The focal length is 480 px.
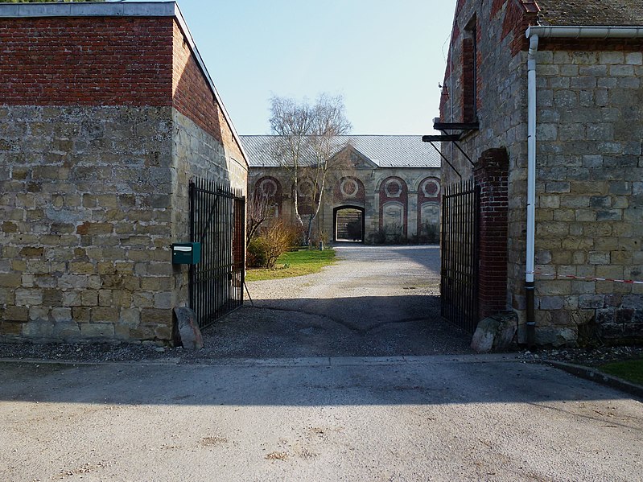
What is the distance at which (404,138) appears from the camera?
154 feet

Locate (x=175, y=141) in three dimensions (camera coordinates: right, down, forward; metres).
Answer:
(-2.08, -1.41, 6.80)

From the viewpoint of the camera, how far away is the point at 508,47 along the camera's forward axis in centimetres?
712

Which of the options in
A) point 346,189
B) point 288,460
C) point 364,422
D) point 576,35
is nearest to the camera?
point 288,460

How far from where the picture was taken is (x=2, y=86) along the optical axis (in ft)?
22.5

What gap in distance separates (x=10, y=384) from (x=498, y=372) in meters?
5.79

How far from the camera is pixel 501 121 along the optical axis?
7.39m

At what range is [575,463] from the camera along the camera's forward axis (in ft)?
12.0

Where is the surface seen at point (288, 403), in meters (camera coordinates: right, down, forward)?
(-0.34, 1.67, 4.93)

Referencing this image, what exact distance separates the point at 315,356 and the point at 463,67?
668 centimetres

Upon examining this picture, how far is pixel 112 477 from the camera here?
135 inches

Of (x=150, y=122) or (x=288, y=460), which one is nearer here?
(x=288, y=460)

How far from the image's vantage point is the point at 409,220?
41.3 m

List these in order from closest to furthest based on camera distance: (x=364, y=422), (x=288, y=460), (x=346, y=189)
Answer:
(x=288, y=460) < (x=364, y=422) < (x=346, y=189)

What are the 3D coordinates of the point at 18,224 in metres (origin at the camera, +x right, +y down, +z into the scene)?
(-4.35, -0.24, 6.87)

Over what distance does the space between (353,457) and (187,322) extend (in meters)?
3.79

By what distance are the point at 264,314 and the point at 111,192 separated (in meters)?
4.13

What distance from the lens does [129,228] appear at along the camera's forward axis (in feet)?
22.2

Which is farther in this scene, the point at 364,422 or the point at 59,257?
the point at 59,257

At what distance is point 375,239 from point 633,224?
34.4 m

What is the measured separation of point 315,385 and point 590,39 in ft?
19.6

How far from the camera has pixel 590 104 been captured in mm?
6738

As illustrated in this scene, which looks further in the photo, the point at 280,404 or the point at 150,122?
the point at 150,122
